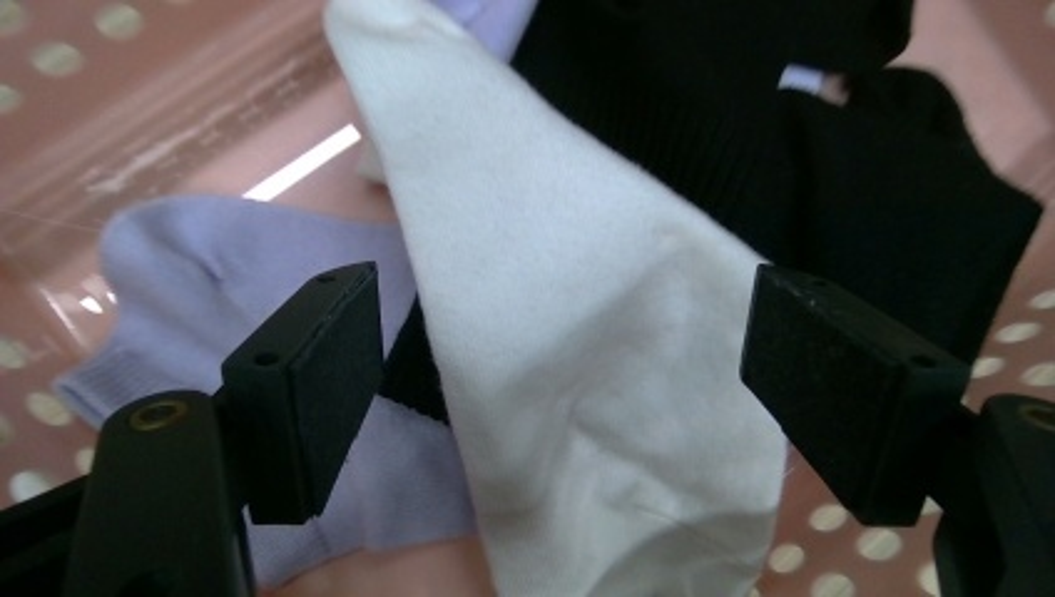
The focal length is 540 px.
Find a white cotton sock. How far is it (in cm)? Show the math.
Position in the image: (583, 279)
Edges: (429, 331), (731, 238)
Apparent span = √((731 - 429)² + (331 - 238)²) = 316 px
Physical span ≈ 6.9 cm
Depth = focal length · physical span / apparent span = 540 · 6.9 / 316 = 11.8 cm
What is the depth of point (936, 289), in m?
0.137
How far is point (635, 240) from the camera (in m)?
0.114
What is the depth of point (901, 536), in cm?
12.0
